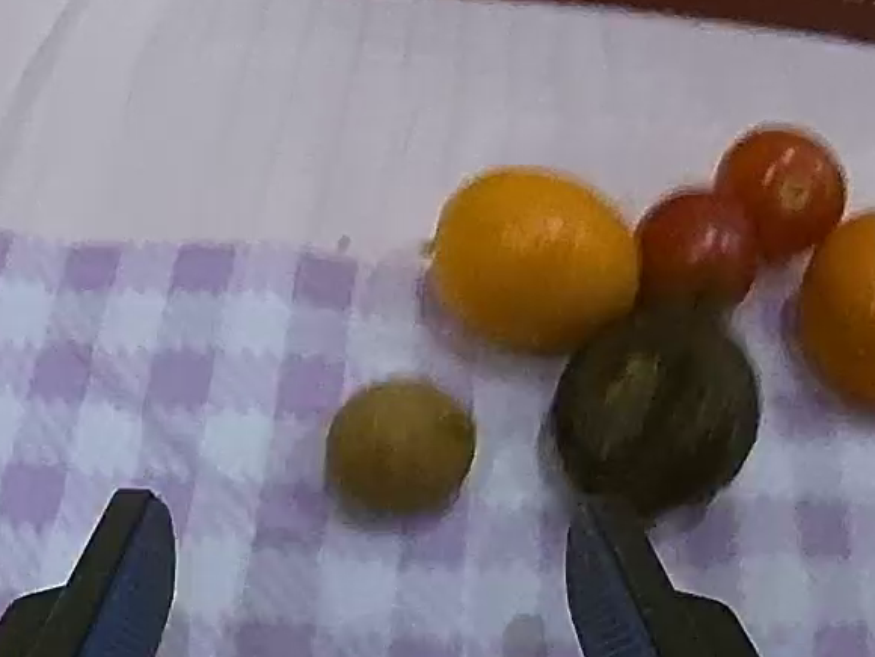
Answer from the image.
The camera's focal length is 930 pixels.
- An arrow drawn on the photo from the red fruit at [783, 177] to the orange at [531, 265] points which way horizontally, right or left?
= left
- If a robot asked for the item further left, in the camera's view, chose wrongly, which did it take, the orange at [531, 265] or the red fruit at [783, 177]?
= the red fruit
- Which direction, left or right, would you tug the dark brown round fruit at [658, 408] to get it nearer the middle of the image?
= left
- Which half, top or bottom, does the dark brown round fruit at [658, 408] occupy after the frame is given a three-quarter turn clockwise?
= top
